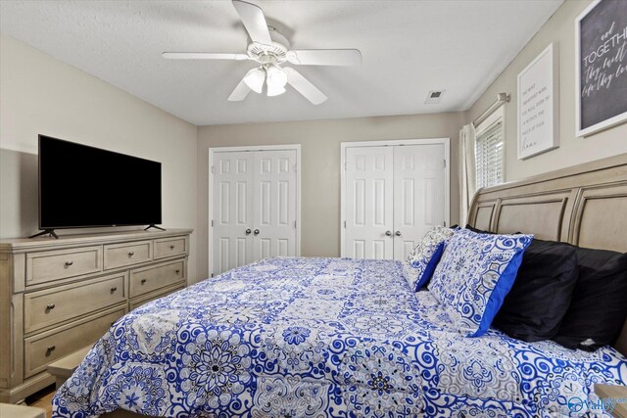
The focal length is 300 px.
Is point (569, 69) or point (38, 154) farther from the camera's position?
point (38, 154)

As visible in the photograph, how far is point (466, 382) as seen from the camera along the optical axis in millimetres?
1009

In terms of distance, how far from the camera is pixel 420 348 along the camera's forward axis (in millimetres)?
1078

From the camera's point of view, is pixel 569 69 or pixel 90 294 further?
pixel 90 294

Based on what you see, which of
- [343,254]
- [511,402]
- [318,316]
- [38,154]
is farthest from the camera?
[343,254]

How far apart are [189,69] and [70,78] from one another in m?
1.05

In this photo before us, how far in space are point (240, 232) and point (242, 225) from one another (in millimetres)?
105

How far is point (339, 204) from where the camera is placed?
4152mm

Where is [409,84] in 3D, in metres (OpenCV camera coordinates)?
(0.96, -1.25, 3.04)

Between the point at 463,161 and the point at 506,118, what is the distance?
0.88m

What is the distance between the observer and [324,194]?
420cm

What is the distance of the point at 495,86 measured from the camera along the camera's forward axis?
2.89m

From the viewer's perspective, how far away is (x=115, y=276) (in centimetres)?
259

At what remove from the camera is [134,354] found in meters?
1.25

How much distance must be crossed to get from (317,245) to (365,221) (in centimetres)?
74

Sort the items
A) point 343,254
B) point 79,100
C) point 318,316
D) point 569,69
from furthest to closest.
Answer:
point 343,254 > point 79,100 > point 569,69 > point 318,316

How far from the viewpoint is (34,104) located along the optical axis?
2396 millimetres

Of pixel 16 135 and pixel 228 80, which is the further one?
pixel 228 80

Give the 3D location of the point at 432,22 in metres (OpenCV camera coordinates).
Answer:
(0.80, -1.26, 2.04)

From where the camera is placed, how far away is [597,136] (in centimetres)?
154

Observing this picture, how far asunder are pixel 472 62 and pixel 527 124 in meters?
0.78

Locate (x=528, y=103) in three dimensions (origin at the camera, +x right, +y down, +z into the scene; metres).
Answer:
(1.55, -0.76, 2.18)

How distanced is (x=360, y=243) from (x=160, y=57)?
301 centimetres
